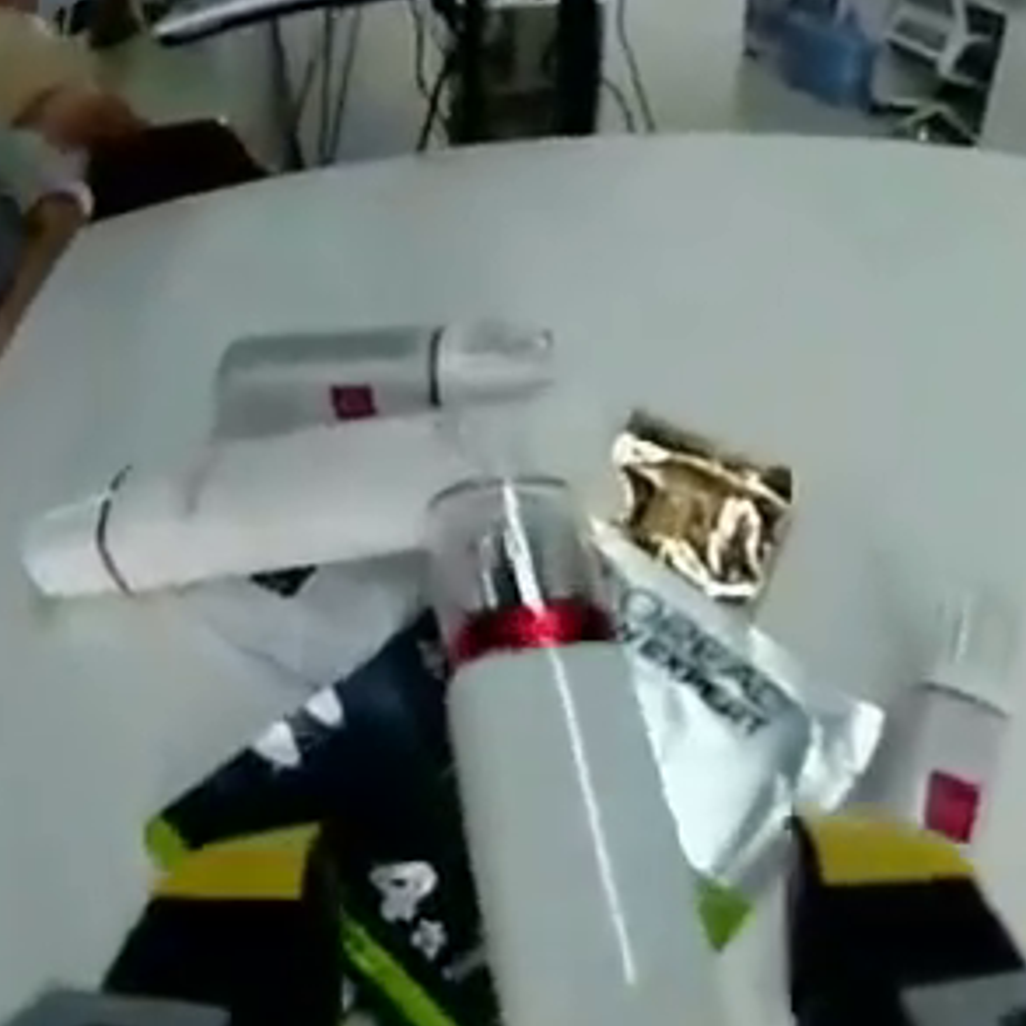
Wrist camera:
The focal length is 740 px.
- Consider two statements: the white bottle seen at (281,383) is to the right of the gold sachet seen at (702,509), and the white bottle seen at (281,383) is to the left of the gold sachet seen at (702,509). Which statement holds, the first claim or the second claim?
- The second claim
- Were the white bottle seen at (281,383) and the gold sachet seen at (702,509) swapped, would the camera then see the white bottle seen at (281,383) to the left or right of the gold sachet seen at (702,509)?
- Right
